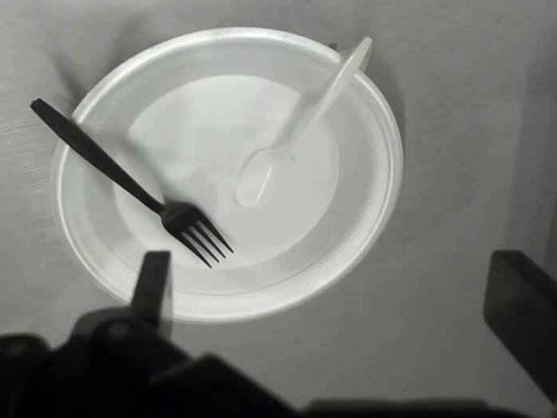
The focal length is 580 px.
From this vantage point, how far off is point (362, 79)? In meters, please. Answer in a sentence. Point (362, 79) lies at roughly 0.344 metres from the camera.
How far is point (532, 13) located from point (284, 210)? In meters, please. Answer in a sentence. From point (532, 13) to point (284, 210) it is 0.200 metres.
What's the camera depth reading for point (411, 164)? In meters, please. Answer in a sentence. In camera coordinates, point (411, 164) has a depth of 0.427 metres.
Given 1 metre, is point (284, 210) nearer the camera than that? Yes.
